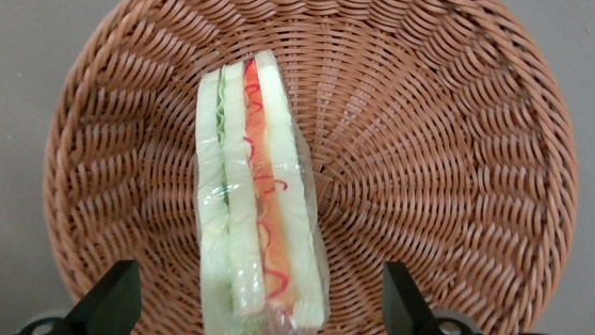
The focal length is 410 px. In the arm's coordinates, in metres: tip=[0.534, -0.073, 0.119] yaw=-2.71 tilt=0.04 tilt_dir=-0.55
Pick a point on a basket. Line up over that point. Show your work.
Basket: pixel (453, 118)
Where the gripper would land: (264, 267)
Gap right in the image ~ 0.110 m
Gap up in the image ~ 0.048 m
Image right, in the arm's axes = (cos(yaw), sin(yaw)) = (cos(-2.71), sin(-2.71)) = (-0.908, -0.418)
Image up, in the arm's axes = (-sin(yaw), cos(yaw)) = (0.418, -0.908)
Move = gap right * image right + gap up * image up = 0.110 * (-0.908, -0.418) + 0.048 * (0.418, -0.908) = (-0.080, -0.090) m
Goal = tip + move = (0.534, -0.073) + (-0.080, -0.090) = (0.454, -0.163) m
Distance to move = sqrt((-0.080)**2 + (-0.090)**2) = 0.120 m
Already lined up (within 0.02 m)? 0.120 >= 0.02, so no
